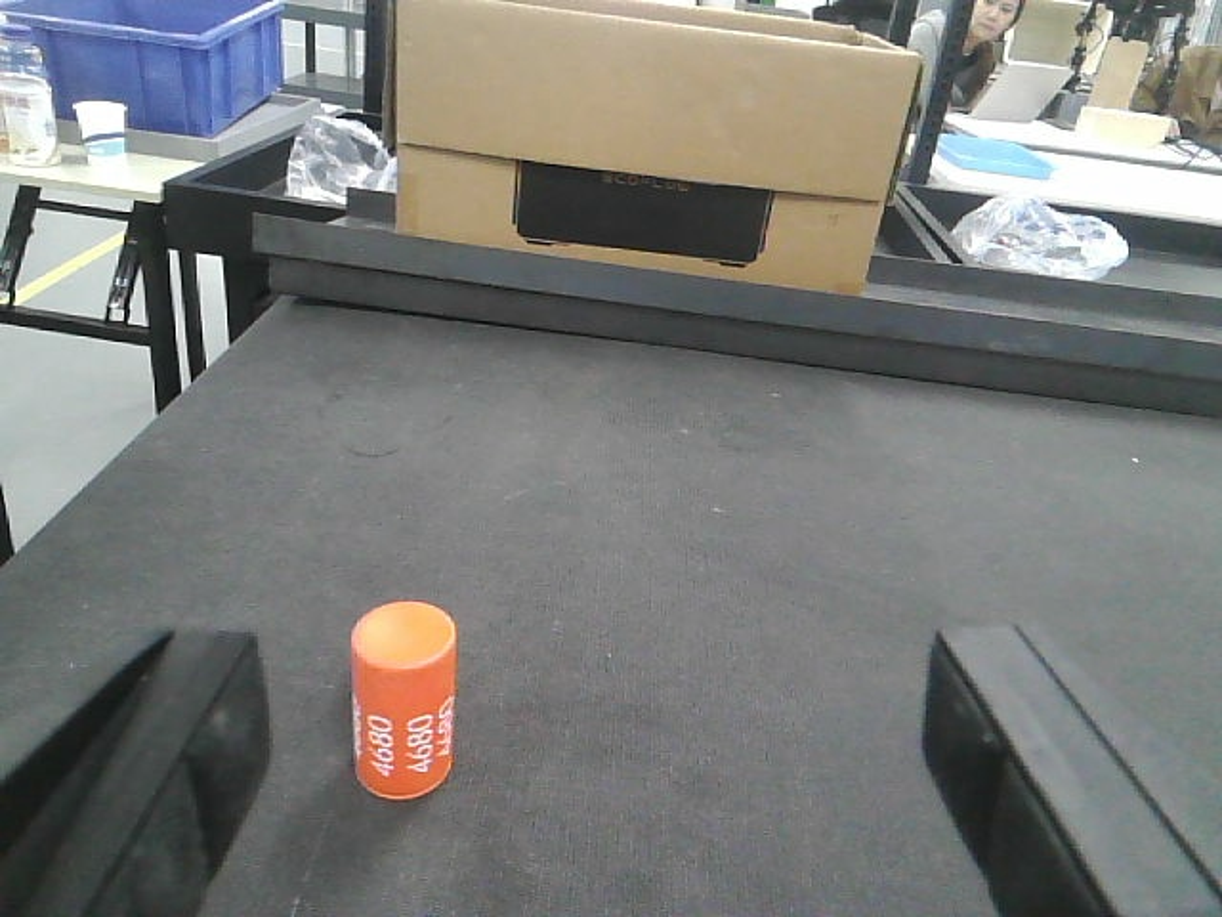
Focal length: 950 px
1. Give me the depth of the orange cylinder.
around 40.0 cm
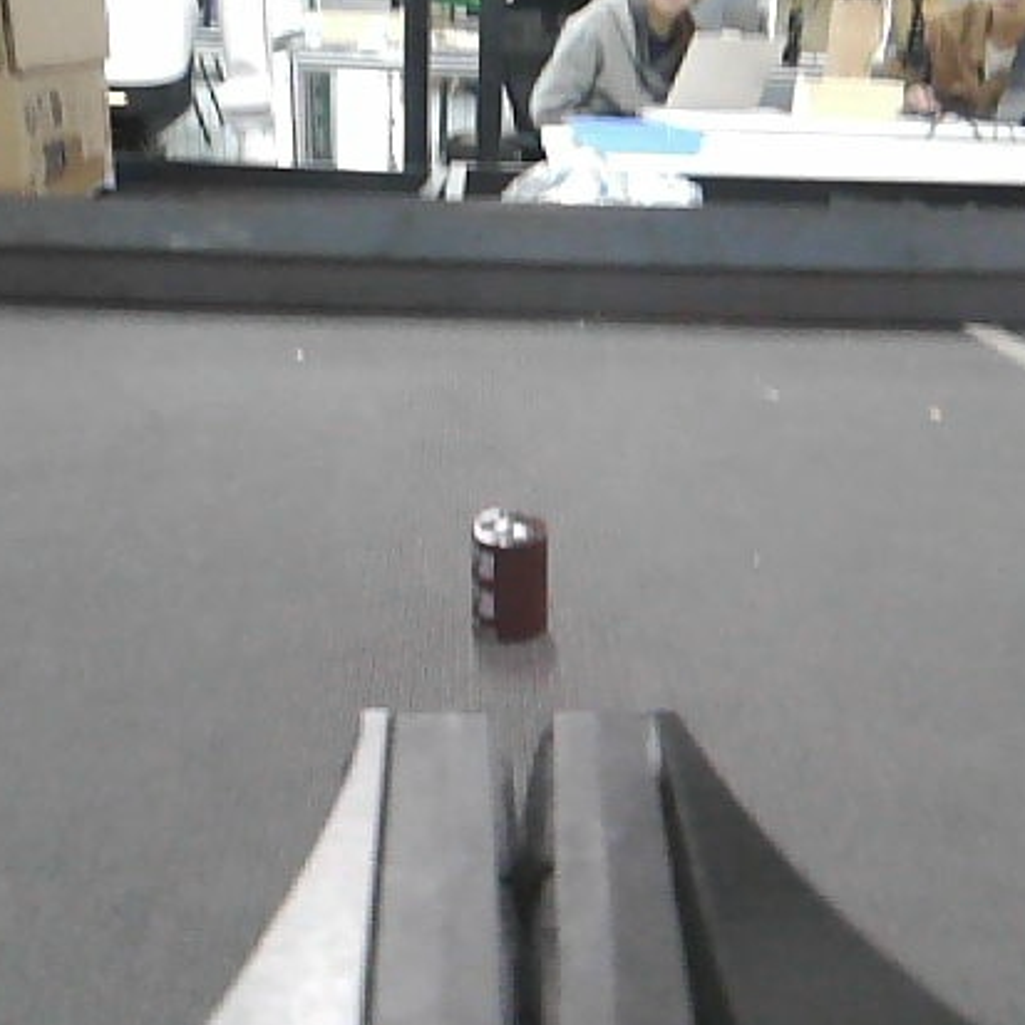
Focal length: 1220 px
2. Give me the depth of the capacitor.
around 44.5 cm
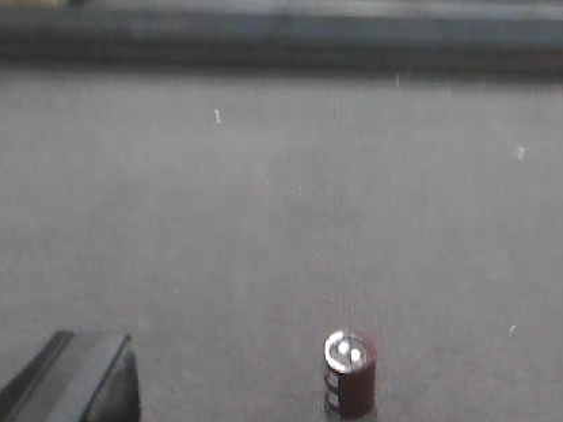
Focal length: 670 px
3. Give me the depth of the cylindrical capacitor.
around 38.5 cm
